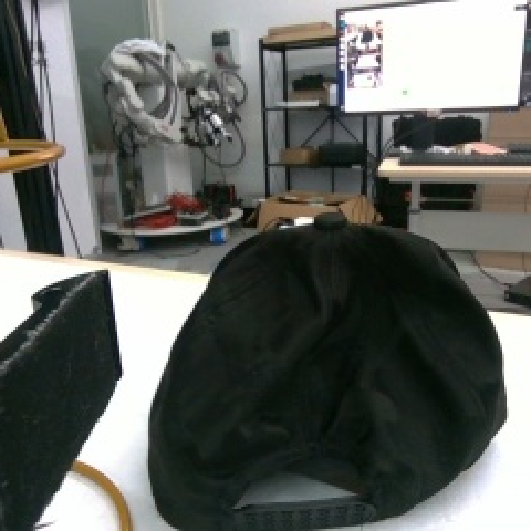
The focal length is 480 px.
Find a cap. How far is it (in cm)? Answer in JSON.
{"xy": [330, 366], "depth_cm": 25.1}
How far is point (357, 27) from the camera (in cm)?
168.7
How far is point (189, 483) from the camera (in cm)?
20.6
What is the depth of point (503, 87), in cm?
160.1
